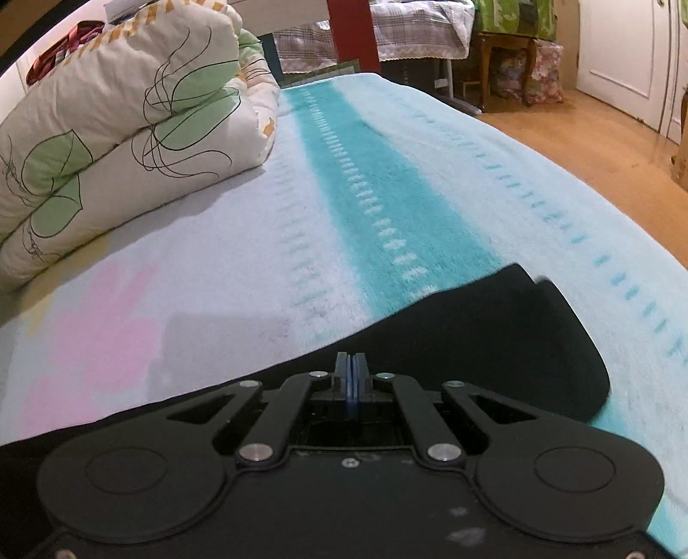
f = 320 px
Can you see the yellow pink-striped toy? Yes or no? No.
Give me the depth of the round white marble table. I can't see the round white marble table here.
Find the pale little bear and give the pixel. There isn't a pale little bear in this view.
